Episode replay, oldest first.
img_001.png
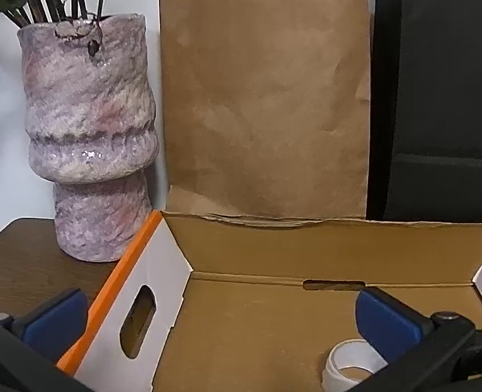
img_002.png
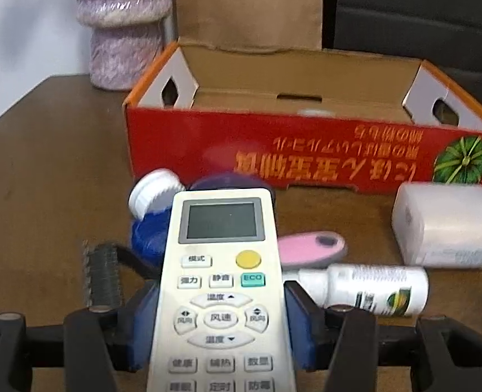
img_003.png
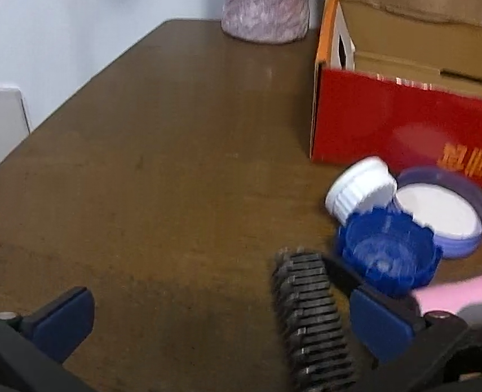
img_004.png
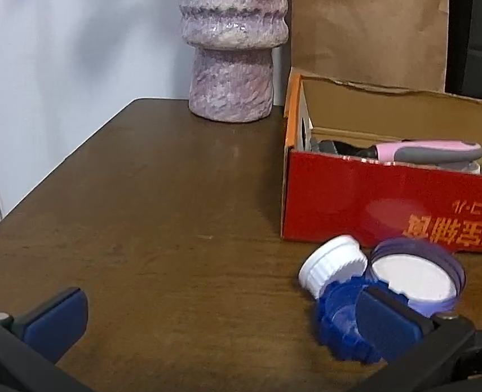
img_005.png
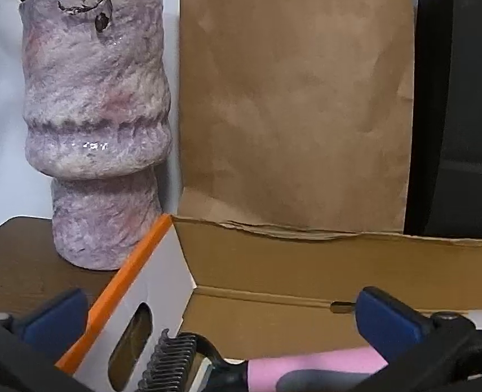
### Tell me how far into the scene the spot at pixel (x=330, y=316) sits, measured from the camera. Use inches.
12.7 inches.

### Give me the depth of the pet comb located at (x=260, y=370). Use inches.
8.6 inches.

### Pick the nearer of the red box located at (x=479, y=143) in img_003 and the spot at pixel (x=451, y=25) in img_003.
The red box located at (x=479, y=143) in img_003.

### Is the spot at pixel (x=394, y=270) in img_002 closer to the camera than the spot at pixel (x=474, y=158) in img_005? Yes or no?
Yes.

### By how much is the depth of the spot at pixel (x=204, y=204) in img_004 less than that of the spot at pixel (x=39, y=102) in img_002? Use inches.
6.9 inches.

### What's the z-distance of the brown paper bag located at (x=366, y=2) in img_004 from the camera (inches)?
18.5 inches.

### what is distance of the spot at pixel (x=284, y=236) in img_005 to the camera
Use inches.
12.5 inches.

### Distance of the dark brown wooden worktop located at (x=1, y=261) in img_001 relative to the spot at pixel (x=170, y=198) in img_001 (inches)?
8.2 inches.

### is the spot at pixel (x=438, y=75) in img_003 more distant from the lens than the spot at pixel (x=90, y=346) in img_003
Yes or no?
Yes.

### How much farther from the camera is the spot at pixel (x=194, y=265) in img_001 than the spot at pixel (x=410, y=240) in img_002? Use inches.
4.6 inches.

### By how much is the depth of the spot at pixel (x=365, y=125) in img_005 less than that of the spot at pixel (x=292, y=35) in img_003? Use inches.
5.8 inches.

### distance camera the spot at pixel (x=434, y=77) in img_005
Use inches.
11.8 inches.

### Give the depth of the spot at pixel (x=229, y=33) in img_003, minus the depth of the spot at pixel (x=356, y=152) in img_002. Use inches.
6.5 inches.

